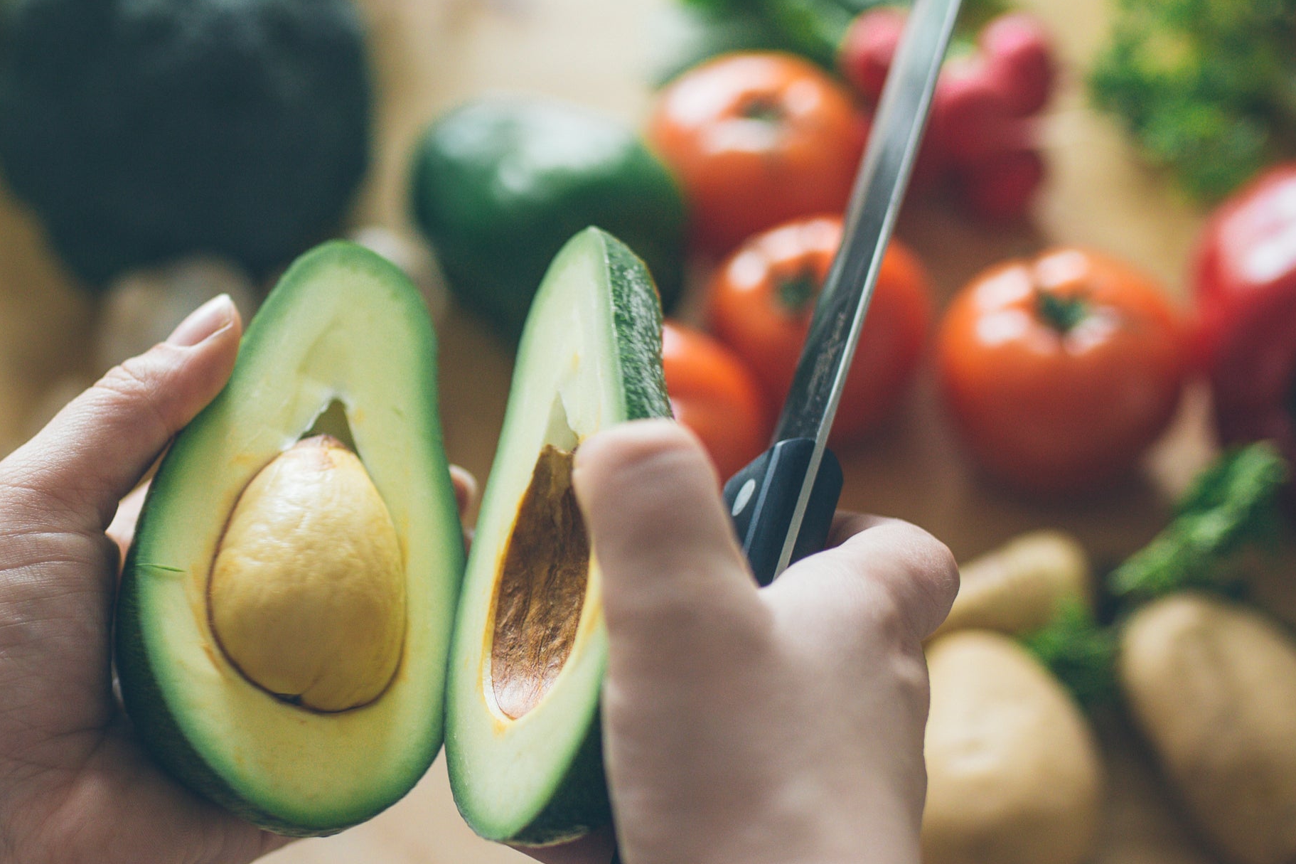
The camera is separated from the potato at <1003, 770> by 49 cm.
Physically, the halved avocado at <546, 557> is about 13 cm in length.
Measured across, the red tomato at <1061, 368> comes to 7 cm.
Measured in 3D, the distance from the kitchen knife at <801, 434> to the potato at <1003, 770> is 15 cm.
From the lens, the red tomato at <1061, 368> is about 55 cm away.
